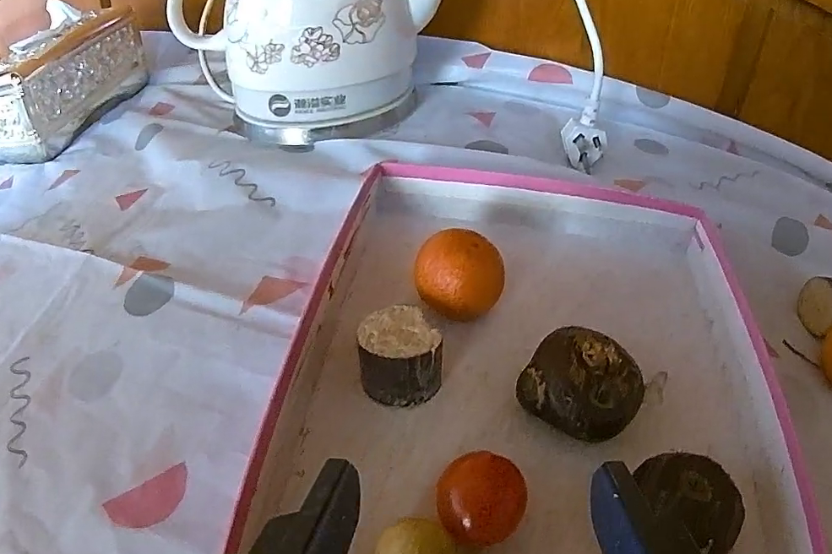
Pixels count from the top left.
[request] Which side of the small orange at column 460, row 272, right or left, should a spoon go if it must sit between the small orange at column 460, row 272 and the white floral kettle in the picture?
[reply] left
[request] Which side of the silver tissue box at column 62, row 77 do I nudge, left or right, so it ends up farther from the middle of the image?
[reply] right
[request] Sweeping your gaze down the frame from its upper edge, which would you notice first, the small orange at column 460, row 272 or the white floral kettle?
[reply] the white floral kettle
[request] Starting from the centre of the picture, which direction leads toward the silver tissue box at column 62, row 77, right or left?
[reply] left
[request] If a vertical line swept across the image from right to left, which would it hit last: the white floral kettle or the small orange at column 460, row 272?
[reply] the white floral kettle
